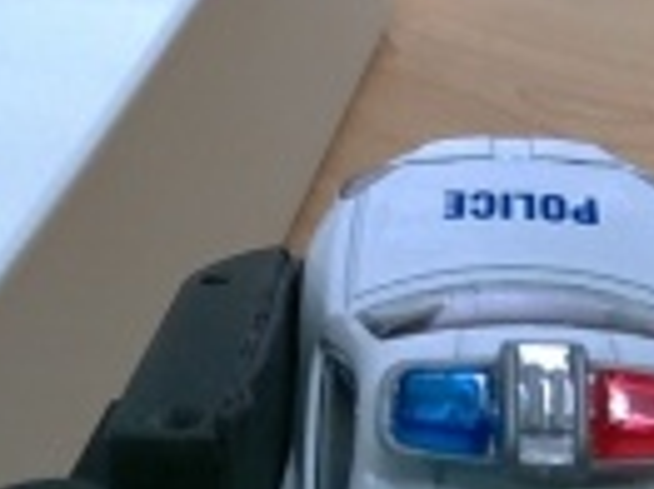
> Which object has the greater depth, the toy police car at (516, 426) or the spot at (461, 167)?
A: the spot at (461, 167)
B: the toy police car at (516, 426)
A
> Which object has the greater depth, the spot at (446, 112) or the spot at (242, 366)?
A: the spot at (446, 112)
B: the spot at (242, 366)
A
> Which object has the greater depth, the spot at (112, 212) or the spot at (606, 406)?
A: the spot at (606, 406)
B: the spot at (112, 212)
B
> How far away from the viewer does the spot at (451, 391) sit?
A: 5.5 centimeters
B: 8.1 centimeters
B
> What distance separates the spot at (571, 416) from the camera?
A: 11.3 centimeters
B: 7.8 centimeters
B
